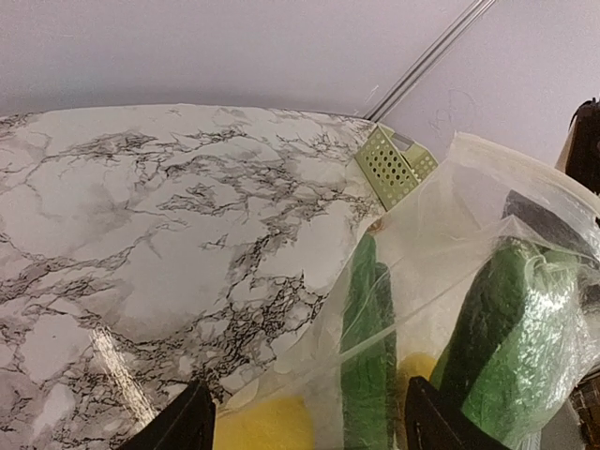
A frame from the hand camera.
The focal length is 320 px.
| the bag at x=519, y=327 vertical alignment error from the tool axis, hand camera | Up 2.1 cm. |
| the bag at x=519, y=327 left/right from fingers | Right 7.2 cm. |
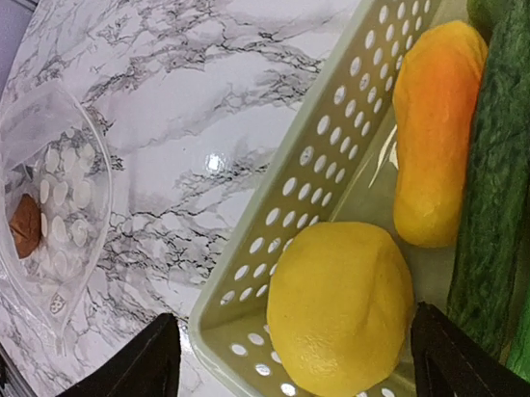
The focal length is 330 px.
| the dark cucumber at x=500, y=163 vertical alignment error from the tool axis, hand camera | Up 4.3 cm. |
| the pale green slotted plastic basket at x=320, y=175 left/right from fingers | Right 1.4 cm. |
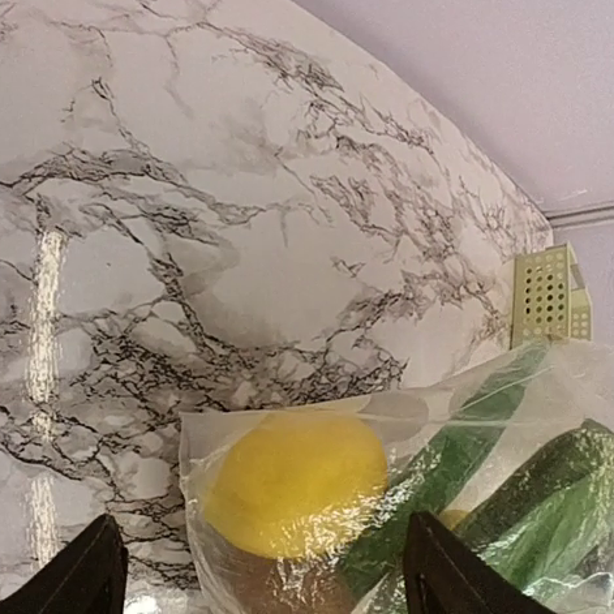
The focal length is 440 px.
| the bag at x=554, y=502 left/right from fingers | Right 11.0 cm. |
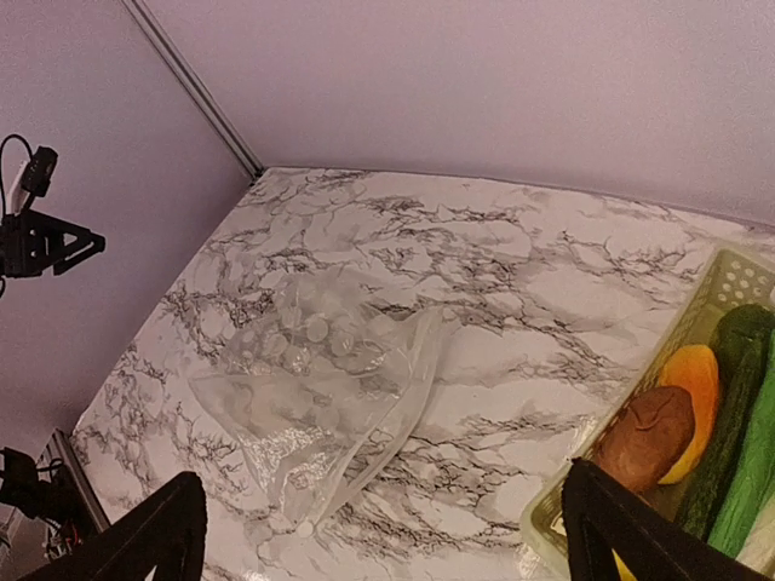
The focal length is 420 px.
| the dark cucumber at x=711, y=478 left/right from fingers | Right 22.5 cm. |
